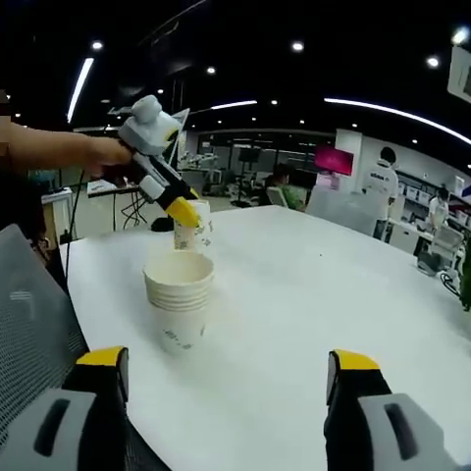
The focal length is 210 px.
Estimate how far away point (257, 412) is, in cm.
16.7
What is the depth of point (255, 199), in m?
5.01
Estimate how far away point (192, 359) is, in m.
0.23
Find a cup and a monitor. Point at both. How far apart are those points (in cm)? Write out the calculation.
Cup: at (179, 275), depth ≈ 24.6 cm
Monitor: at (331, 159), depth ≈ 250.4 cm
Difference in the image plane ≈ 209.7 cm
Depth difference = 250.4 - 24.6 = 225.8 cm
Distance = √(difference in the image plane² + depth difference²) = √(209.7² + 225.8²) = 308.2 cm
